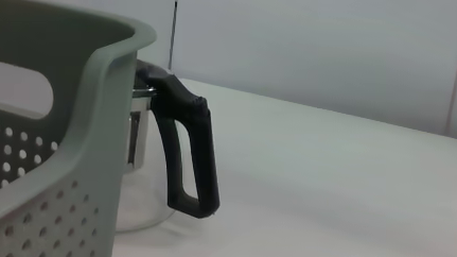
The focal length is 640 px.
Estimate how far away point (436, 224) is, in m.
0.586
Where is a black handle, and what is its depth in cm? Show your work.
Pixel: (192, 151)
Edge pixels: (168, 72), (203, 218)
Apparent size = sqrt((203 - 168)^2 + (218 - 72)^2) = 150 px
Actual size ≈ 11.4 cm
Depth = focal length * actual size / apparent size = 640 * 11.4 / 150 = 48.6 cm
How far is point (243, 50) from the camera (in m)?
0.893
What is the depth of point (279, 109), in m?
0.840
